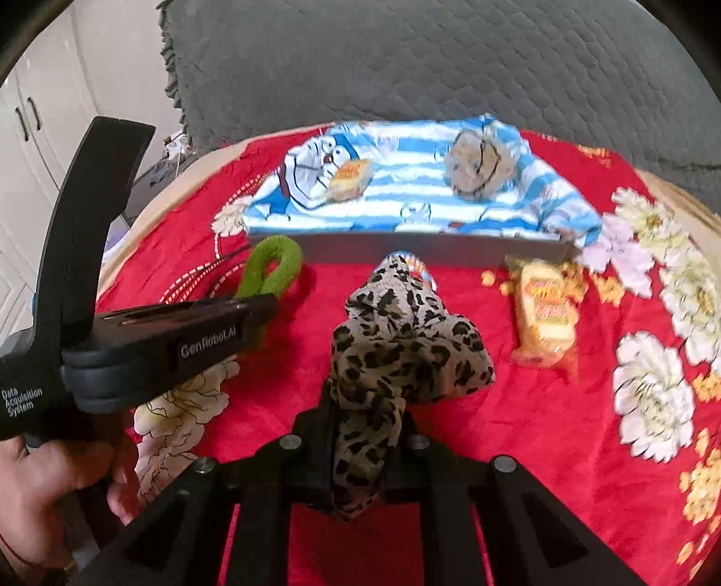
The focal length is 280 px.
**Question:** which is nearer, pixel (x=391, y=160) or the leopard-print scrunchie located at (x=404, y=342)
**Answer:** The leopard-print scrunchie located at (x=404, y=342)

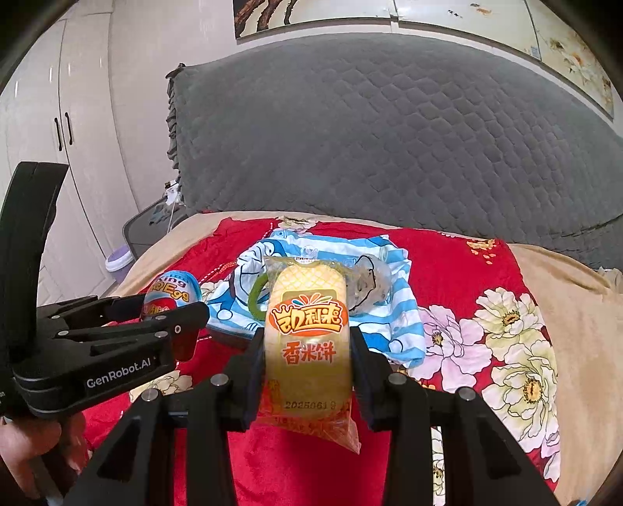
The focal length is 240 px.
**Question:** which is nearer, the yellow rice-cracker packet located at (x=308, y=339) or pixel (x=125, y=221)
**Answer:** The yellow rice-cracker packet located at (x=308, y=339)

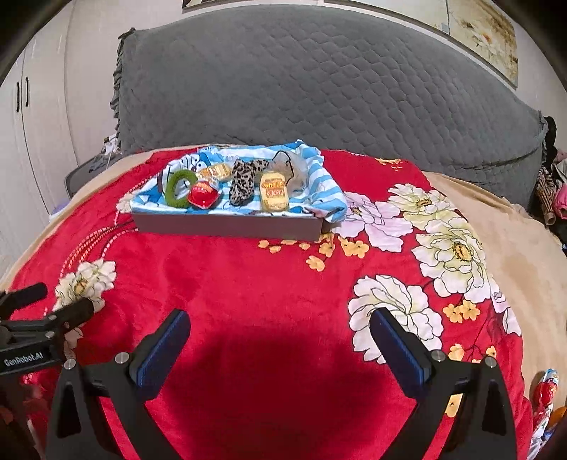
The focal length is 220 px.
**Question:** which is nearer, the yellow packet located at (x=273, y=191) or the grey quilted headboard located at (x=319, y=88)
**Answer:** The yellow packet

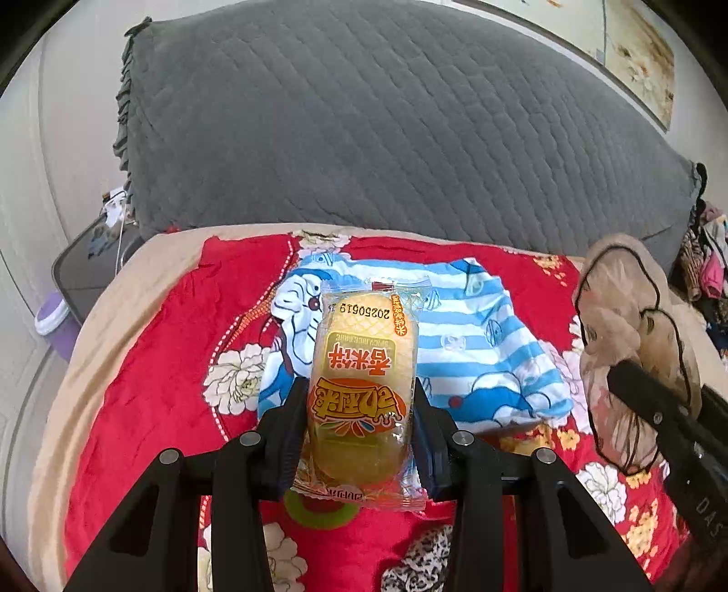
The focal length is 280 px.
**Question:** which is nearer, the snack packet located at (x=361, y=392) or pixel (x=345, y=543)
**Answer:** The snack packet located at (x=361, y=392)

